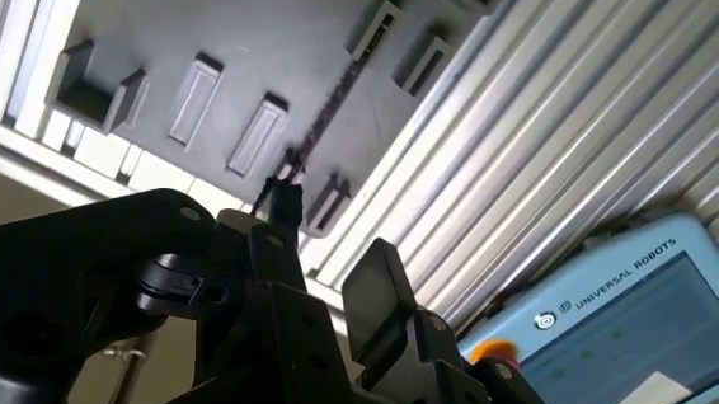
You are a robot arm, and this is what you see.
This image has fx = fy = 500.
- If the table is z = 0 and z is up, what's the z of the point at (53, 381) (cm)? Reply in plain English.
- Its height is 28.8 centimeters.
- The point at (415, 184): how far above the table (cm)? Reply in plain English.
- Its height is 0.0 centimeters.
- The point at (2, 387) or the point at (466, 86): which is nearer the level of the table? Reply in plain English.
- It's the point at (466, 86).
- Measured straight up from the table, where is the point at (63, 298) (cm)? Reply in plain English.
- Its height is 27.5 centimeters.
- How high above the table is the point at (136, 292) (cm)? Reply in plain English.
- It's 25.5 centimeters up.
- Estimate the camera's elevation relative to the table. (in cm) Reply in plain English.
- It's 33.5 centimeters up.
